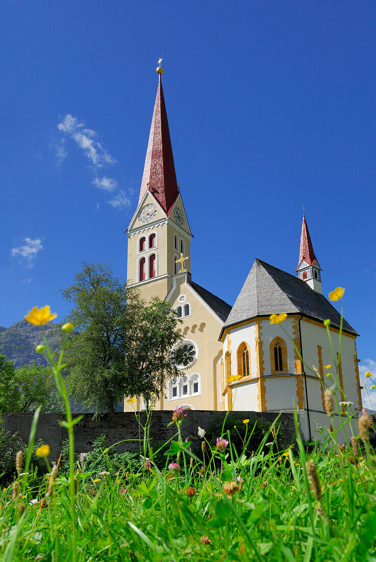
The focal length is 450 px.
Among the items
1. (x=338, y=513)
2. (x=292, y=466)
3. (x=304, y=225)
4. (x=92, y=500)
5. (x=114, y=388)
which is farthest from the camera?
(x=304, y=225)

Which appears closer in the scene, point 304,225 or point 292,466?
point 292,466

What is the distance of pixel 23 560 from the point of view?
5.38 feet

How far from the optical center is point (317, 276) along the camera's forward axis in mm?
37844

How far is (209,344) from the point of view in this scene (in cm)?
3478

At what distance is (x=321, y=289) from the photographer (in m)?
37.3

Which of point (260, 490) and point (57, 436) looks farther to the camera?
point (57, 436)

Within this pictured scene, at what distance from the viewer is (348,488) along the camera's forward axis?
1.68 meters

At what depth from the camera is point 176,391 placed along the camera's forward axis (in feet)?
118

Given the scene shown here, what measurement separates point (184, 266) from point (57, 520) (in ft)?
143

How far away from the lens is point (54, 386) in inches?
1080

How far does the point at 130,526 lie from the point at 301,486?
0.94 metres

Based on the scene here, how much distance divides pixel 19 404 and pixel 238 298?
20.4 m

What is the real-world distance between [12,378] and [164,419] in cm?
2293

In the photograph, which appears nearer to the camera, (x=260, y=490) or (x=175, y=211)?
(x=260, y=490)

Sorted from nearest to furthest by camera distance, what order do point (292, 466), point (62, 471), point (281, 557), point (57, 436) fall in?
point (281, 557) < point (292, 466) < point (62, 471) < point (57, 436)

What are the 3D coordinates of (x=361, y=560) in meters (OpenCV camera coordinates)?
(0.57, 0.92, 1.47)

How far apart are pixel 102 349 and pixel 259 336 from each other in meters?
8.52

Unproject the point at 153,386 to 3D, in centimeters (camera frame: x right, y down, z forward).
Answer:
(-185, 561, 2380)

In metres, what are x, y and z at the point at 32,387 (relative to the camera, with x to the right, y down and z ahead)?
(-12.97, 8.85, 37.41)

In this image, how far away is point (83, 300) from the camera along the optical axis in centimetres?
2414

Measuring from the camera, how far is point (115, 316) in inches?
957

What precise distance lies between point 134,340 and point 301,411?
9544 mm
